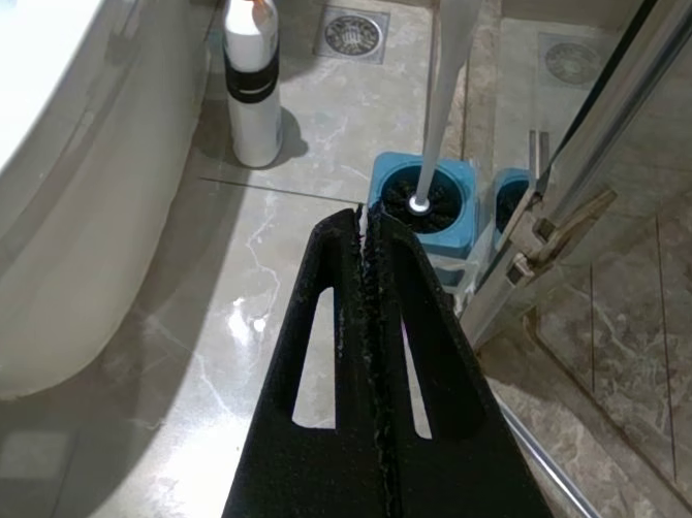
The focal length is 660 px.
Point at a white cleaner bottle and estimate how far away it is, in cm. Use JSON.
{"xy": [252, 12], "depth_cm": 62.2}
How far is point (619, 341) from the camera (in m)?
0.70
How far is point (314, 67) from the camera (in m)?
0.92
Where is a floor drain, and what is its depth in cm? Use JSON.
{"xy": [353, 30], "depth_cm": 95.0}
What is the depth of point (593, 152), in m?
0.37
